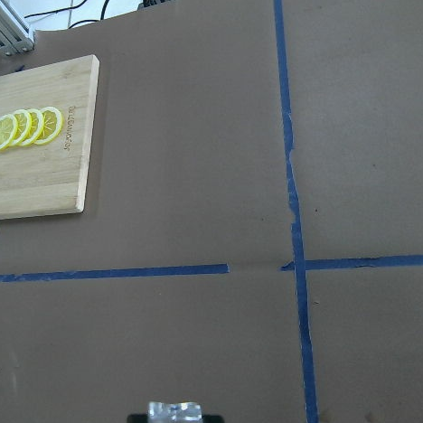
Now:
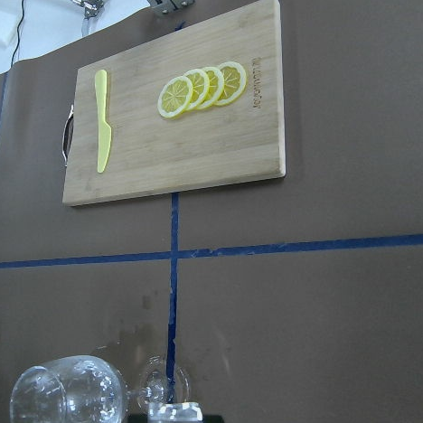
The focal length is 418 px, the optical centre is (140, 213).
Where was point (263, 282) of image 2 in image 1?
[53, 305]
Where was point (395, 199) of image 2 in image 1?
[158, 237]
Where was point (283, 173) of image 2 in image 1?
[80, 209]
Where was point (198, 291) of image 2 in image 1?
[0, 313]
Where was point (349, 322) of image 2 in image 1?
[113, 341]
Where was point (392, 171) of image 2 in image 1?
[160, 213]
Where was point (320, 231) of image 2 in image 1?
[102, 262]
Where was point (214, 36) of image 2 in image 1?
[43, 82]
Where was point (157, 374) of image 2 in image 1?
out of view
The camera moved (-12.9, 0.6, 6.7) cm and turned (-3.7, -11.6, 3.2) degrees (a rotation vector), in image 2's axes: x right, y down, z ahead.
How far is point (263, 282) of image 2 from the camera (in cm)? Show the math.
In image 1: (53, 305)
Lens distortion: small
Corrected for the turn = (53, 305) rotated by (3.7, 11.6, -3.2) degrees = (144, 278)
Shift in x = 144 − 263 = -119 px
Pixels from centre = 144 − 140 = 4 px
Depth = (focal length × move right − pixels from centre × move ahead) ÷ shift = (418 × (-12.9) − 4 × 6.7) ÷ (-119) = (-5392.2 − 26.8) ÷ (-119) = -5419 ÷ (-119) = 45.5 cm
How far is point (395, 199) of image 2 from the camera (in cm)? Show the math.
In image 1: (158, 237)
Lens distortion: small
Corrected for the turn = (158, 237) rotated by (3.7, 11.6, -3.2) degrees = (245, 207)
Shift in x = 245 − 395 = -150 px
Pixels from centre = 245 − 140 = 105 px
Depth = (focal length × move right − pixels from centre × move ahead) ÷ shift = (418 × (-12.9) − 105 × 6.7) ÷ (-150) = (-5392.2 − 703.5) ÷ (-150) = -6095.7 ÷ (-150) = 40.6 cm
